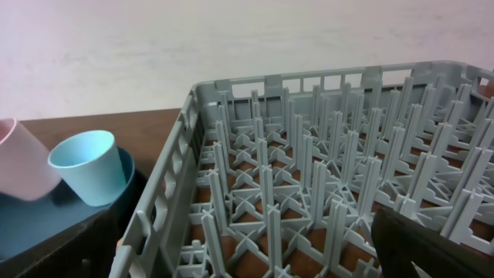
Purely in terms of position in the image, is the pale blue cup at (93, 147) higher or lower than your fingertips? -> Higher
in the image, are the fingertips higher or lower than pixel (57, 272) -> Higher
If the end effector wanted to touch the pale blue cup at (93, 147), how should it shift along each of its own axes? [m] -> left by 0.210, down by 0.084 and forward by 0.233
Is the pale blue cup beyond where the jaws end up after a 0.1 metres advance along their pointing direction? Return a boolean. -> True
